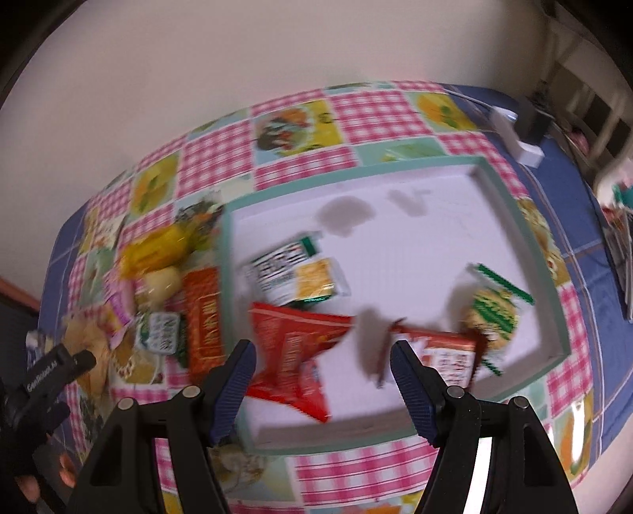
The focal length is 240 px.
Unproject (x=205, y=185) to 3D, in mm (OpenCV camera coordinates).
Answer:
(-148, -120, 274)

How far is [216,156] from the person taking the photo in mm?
288

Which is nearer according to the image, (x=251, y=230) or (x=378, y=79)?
(x=251, y=230)

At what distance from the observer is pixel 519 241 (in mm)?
180

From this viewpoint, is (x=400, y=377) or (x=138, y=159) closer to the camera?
(x=400, y=377)

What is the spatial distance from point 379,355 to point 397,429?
0.061m

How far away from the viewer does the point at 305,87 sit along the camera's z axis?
306 mm

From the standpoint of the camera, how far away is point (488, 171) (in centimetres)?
20.5

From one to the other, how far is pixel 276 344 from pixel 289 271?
0.186 feet

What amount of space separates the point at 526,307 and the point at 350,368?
6.74 inches

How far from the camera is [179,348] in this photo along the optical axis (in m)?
0.187

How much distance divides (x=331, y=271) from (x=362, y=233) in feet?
0.193

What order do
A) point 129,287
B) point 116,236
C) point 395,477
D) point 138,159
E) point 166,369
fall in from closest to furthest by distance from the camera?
point 395,477
point 166,369
point 129,287
point 116,236
point 138,159

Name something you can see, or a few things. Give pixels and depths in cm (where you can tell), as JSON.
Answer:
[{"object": "red packet", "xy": [293, 348], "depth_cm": 15.2}, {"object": "green-and-yellow packet", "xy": [293, 276], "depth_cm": 18.0}, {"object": "white box", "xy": [518, 142]}, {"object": "orange-red packet", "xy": [204, 316], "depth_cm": 19.9}, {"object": "green-striped packet", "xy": [491, 312], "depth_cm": 15.2}, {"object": "red-and-white packet", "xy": [447, 356], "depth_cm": 14.0}]

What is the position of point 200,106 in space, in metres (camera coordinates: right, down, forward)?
(-0.198, -0.283, 0.292)

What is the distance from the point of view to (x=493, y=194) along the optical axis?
20.4cm

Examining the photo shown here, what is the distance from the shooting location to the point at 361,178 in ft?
0.735

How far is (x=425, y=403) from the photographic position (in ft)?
0.225
